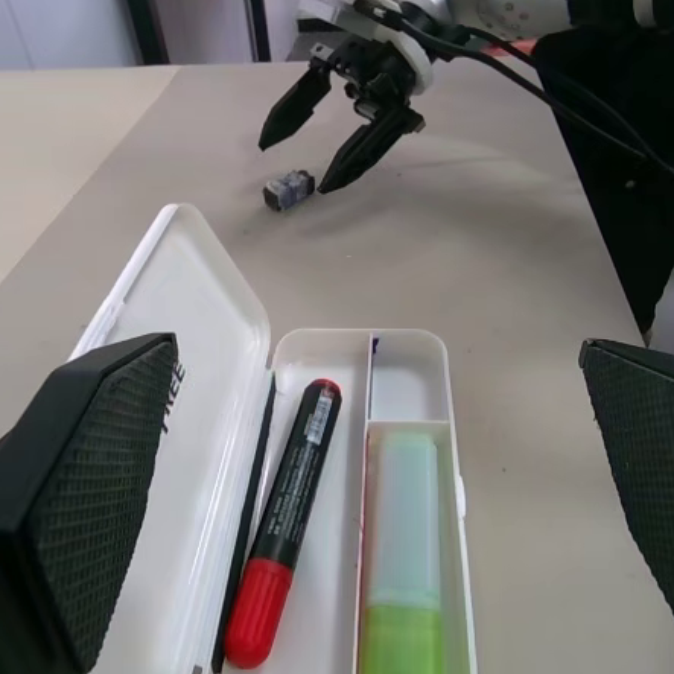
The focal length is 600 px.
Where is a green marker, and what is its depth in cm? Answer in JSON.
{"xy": [403, 606], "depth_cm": 20.6}
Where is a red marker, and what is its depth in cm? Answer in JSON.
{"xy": [268, 575], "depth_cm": 23.0}
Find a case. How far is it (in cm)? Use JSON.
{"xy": [180, 285], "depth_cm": 24.5}
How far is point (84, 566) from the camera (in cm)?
6.7
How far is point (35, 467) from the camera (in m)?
0.061
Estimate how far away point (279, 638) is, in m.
0.225
